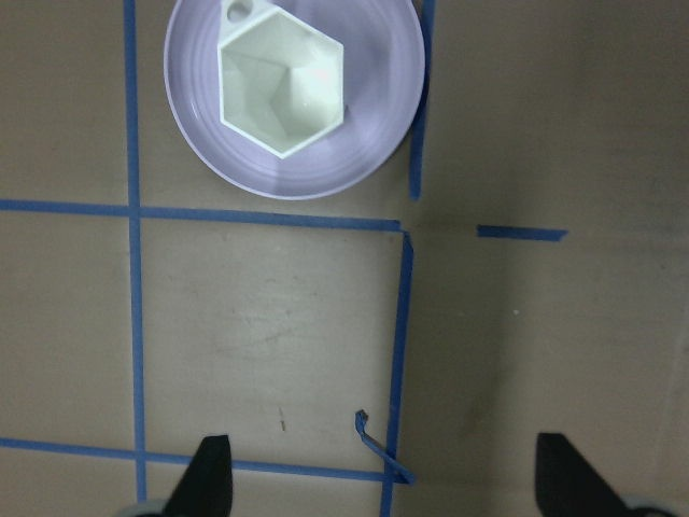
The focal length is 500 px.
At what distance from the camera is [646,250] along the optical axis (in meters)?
0.413

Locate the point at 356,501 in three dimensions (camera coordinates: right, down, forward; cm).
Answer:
(0.7, 23.5, 47.9)

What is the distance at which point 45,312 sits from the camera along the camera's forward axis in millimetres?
462

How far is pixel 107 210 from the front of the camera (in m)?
0.438

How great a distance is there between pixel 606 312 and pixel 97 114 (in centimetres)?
46.5

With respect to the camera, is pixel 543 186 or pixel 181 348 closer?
pixel 543 186

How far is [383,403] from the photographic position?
457 millimetres

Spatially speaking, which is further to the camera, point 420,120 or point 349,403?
point 349,403

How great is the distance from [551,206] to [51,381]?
0.485m

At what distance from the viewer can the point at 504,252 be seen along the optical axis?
16.58 inches

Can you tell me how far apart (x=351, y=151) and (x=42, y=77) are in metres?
0.269

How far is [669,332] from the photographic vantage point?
16.76 inches

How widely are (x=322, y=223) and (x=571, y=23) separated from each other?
0.250 metres

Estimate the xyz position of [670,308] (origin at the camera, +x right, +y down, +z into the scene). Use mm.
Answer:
(272, 43, 421)

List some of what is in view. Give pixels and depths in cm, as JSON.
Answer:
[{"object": "cup", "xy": [283, 92], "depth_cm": 40.1}, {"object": "plate", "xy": [377, 135], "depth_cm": 39.8}]

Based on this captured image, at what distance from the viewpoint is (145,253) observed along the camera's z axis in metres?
0.443

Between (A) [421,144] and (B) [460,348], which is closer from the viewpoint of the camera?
(A) [421,144]

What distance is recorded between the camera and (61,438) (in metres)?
0.488
